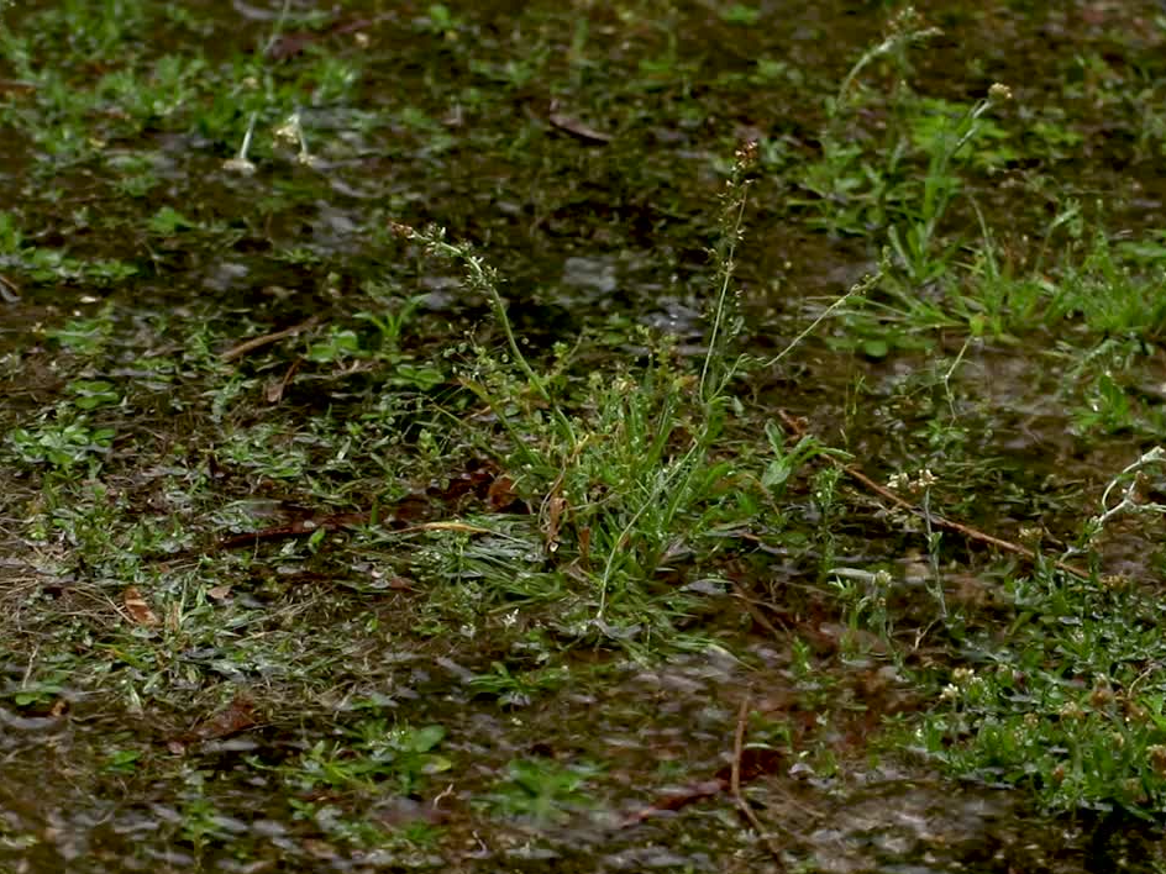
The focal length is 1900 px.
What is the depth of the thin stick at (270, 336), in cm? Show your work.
Endpoints: (220, 357), (319, 320)
Actual size ≈ 21.0 cm
Size in the image = √((319 − 220)² + (357 − 320)²) = 106 px
Depth = focal length × actual size ÷ size in the image = 1900 × 21.0 ÷ 106 = 376.4 cm
